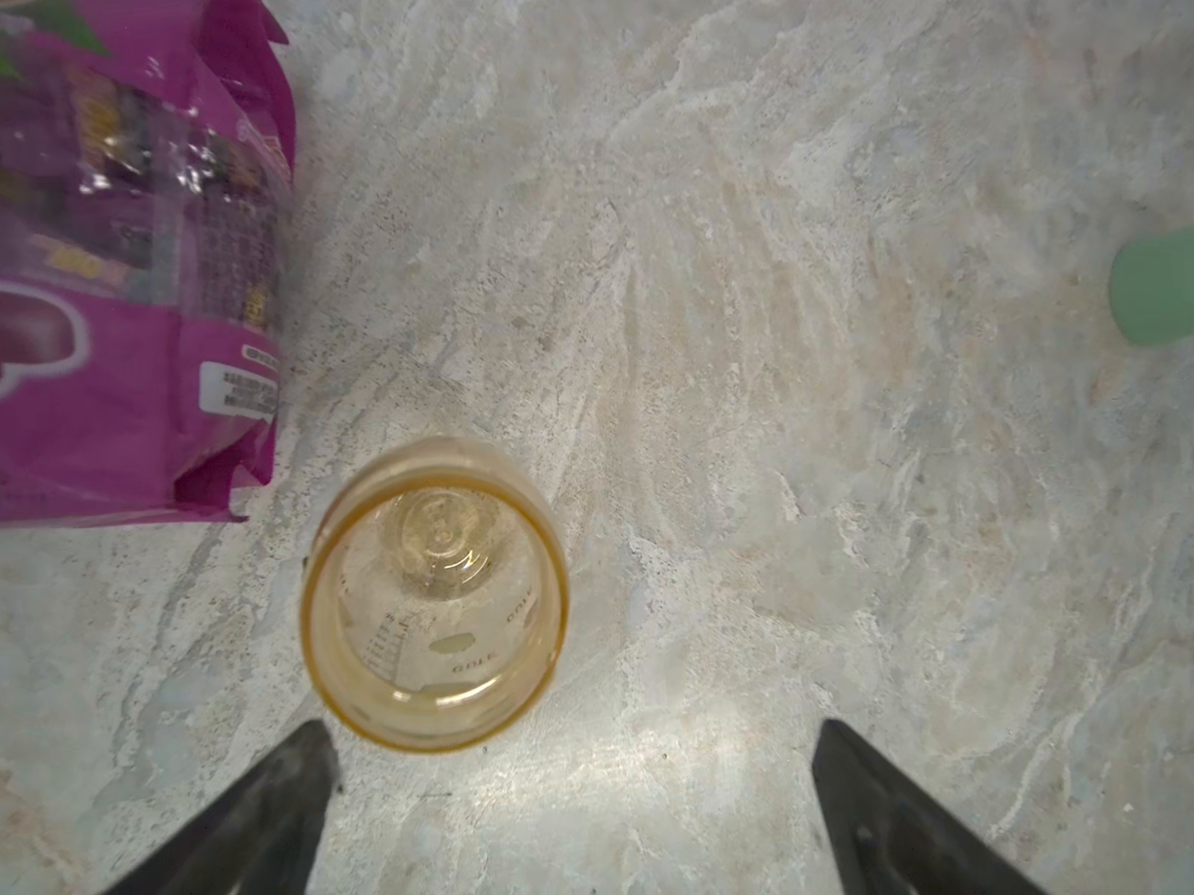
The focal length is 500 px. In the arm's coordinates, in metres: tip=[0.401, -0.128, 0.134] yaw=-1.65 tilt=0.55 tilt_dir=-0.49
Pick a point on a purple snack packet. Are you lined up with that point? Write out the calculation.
Purple snack packet: at (65, 310)
Where the gripper would land: (509, 594)
Offset right in the image: about -0.113 m
Offset up in the image: about 0.084 m
Image right, in the arm's axes = (cos(yaw), sin(yaw)) = (cos(-1.65), sin(-1.65)) = (-0.079, -0.997)
Image up, in the arm's axes = (-sin(yaw), cos(yaw)) = (0.997, -0.079)
Move = offset right * image right + offset up * image up = -0.113 * (-0.079, -0.997) + 0.084 * (0.997, -0.079) = (0.093, 0.106) m
New position = tip + move = (0.401, -0.128) + (0.093, 0.106) = (0.494, -0.022) m
Length of the move = sqrt(0.093^2 + 0.106^2) = 0.141 m
Lined up (within 0.02 m)? 0.141 >= 0.02, so no
